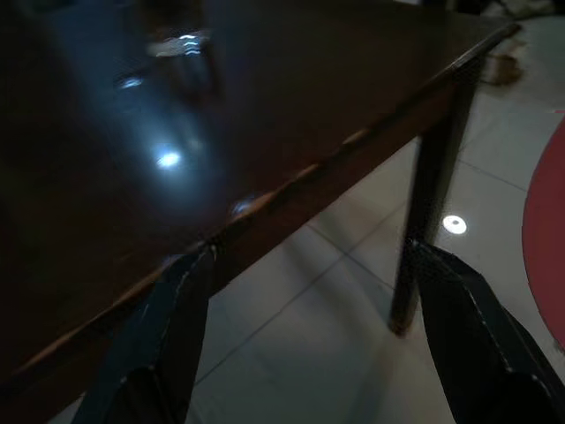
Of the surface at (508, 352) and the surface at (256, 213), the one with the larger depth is the surface at (256, 213).
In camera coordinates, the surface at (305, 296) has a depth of 91.0 cm.
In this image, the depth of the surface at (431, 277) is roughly 9.8 cm.
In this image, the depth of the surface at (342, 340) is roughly 83.8 cm.
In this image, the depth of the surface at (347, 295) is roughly 89.8 cm.
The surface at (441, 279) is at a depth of 9.2 cm.
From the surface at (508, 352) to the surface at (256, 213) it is 14.8 cm.
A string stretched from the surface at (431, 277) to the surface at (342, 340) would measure 79.5 cm.
